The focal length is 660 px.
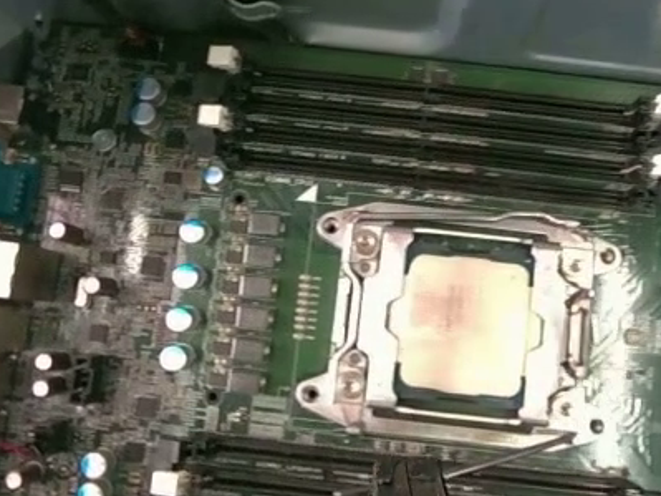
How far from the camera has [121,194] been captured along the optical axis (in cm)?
22.8

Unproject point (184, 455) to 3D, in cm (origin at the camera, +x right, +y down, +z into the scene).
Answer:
(-4.4, 6.2, 20.3)

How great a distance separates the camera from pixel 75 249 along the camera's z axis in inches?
8.93

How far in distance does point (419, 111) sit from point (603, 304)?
0.09 m

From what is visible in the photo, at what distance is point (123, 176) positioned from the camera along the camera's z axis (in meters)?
0.23

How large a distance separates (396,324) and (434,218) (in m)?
0.04

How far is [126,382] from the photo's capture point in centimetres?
22.1

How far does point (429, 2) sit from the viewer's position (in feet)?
0.65

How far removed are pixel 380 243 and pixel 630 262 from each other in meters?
0.09

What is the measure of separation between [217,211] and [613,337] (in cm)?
13.9

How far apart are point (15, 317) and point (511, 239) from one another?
161 mm

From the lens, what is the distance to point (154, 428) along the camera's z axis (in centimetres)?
21.9

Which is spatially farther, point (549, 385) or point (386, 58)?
point (386, 58)

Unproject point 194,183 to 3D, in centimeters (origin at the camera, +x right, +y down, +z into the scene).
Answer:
(-4.6, -2.2, 22.5)

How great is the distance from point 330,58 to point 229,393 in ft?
0.39

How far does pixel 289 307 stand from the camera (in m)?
0.22

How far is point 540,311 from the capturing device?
0.21 metres

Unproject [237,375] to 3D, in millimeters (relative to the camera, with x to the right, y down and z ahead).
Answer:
(-29, 41, 213)

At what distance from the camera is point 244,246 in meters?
0.22
